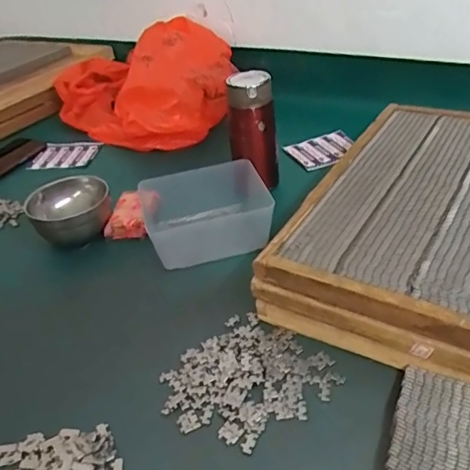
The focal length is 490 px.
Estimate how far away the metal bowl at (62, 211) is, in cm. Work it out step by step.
Endpoints: (23, 210), (111, 210)
True size ≈ 12.0 cm
Apparent size = 111 - 23 = 88 px
Depth = focal length * true size / apparent size = 490 * 12.0 / 88 = 66.8 cm
